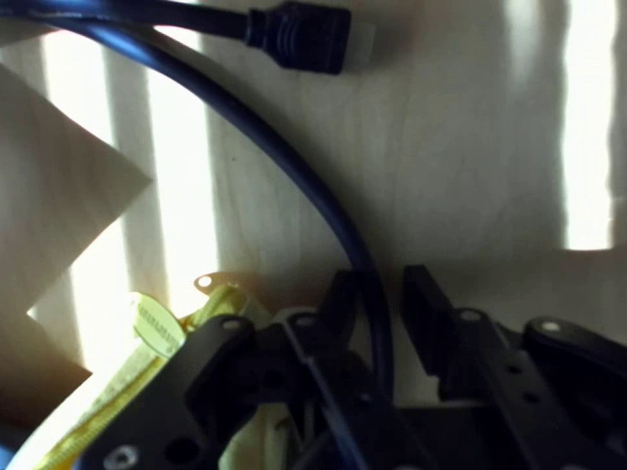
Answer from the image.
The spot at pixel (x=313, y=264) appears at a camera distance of 0.17 meters.
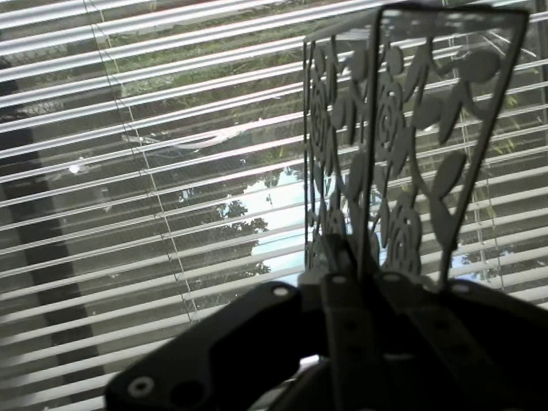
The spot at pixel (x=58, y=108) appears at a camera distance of 0.41 meters.
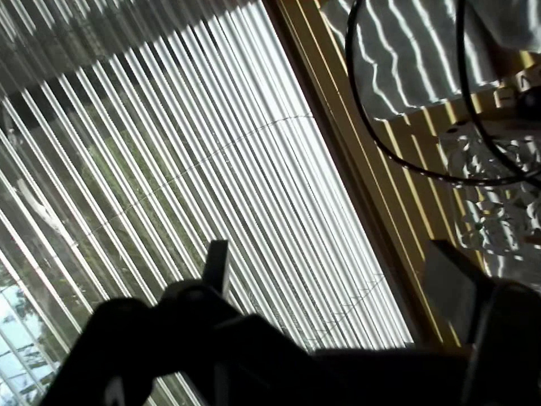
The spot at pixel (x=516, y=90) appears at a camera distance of 0.41 meters.
